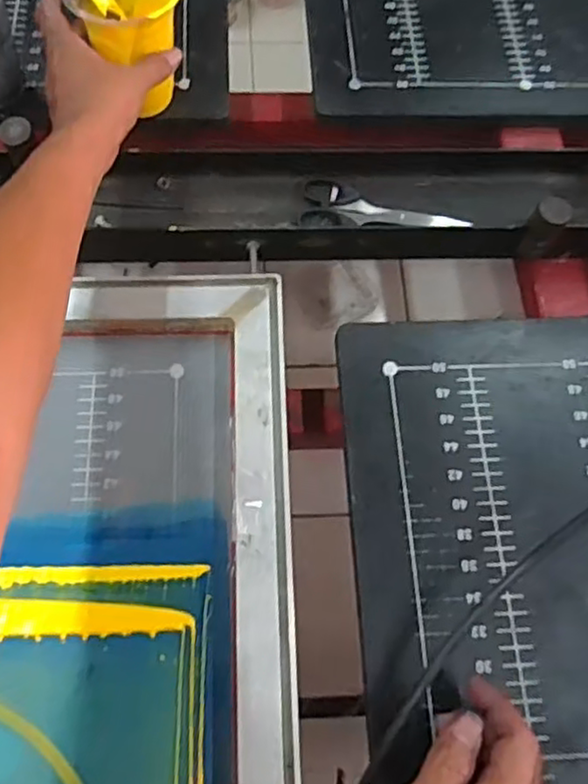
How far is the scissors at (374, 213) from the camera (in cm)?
54.7
